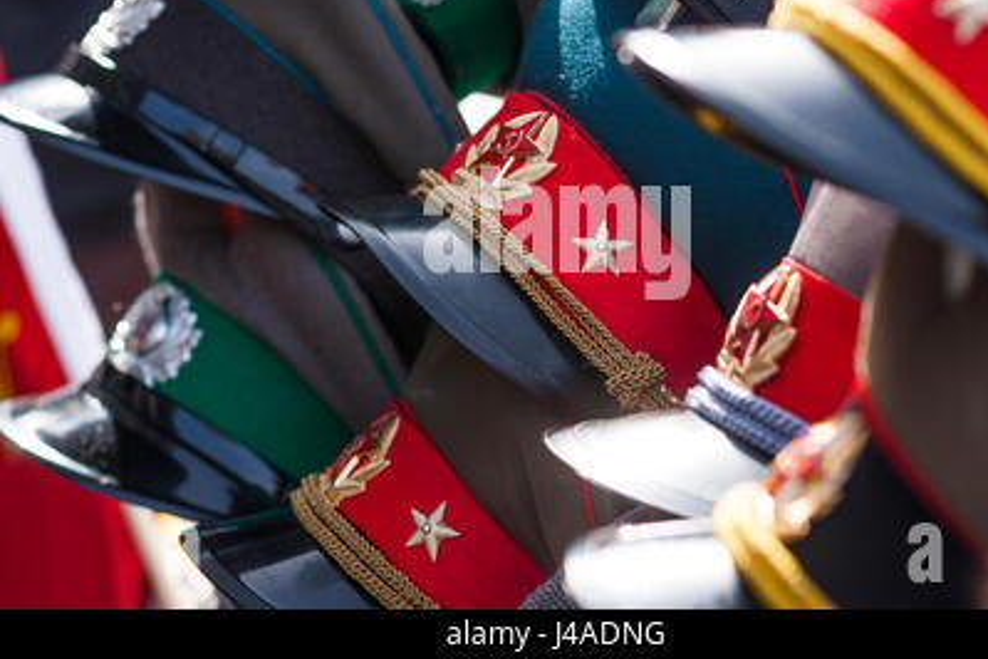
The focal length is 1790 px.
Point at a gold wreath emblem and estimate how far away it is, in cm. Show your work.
Position in the image: (813, 471)
Edges: (776, 528), (855, 412)
Apparent size = √((855 − 776)² + (528 − 412)²) = 140 px
Real size ≈ 4.7 cm
Depth = focal length × real size ÷ apparent size = 1790 × 4.7 ÷ 140 = 60.1 cm
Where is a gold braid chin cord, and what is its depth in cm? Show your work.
Position in the image: (555, 301)
Edges: (422, 172), (674, 407)
Apparent size = √((674 − 422)² + (407 − 172)²) = 345 px
Real size ≈ 14.2 cm
Depth = focal length × real size ÷ apparent size = 1790 × 14.2 ÷ 345 = 73.7 cm
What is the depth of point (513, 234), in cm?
74.3
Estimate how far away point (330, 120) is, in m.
0.836
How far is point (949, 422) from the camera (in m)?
0.552
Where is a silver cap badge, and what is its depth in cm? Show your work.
Position in the image: (154, 335)
Edges: (132, 375), (182, 293)
Apparent size = √((182 − 132)² + (375 − 293)²) = 96 px
Real size ≈ 4.6 cm
Depth = focal length × real size ÷ apparent size = 1790 × 4.6 ÷ 96 = 85.8 cm
